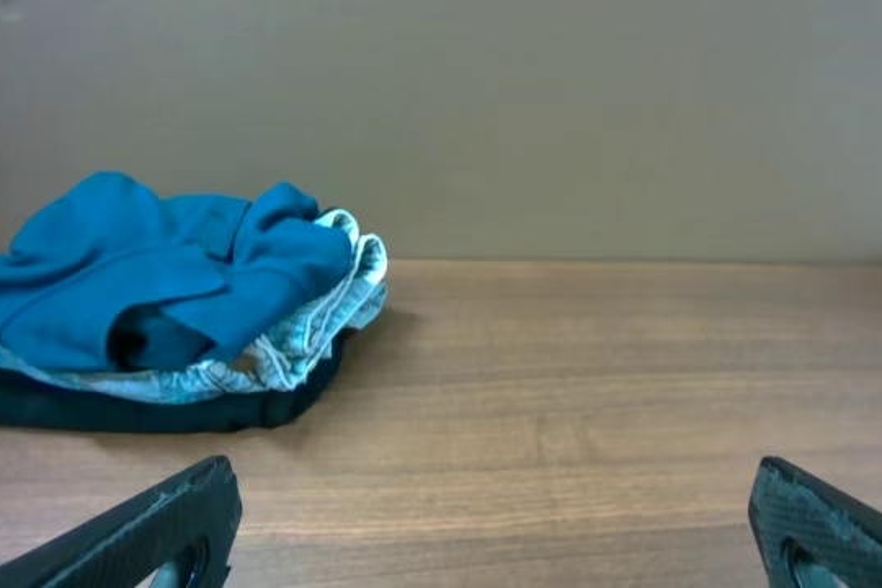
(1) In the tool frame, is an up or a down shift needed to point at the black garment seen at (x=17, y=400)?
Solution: down
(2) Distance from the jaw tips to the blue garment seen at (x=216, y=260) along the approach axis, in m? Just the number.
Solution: 0.277
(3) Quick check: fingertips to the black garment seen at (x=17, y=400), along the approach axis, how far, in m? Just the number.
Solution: 0.209
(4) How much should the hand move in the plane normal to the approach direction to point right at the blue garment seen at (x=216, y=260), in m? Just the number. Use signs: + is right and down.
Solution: -0.201, 0.071
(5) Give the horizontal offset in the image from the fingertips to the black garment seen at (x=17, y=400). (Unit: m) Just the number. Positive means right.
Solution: -0.319
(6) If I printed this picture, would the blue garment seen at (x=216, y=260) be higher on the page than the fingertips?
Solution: yes
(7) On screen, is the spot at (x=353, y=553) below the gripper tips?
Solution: yes
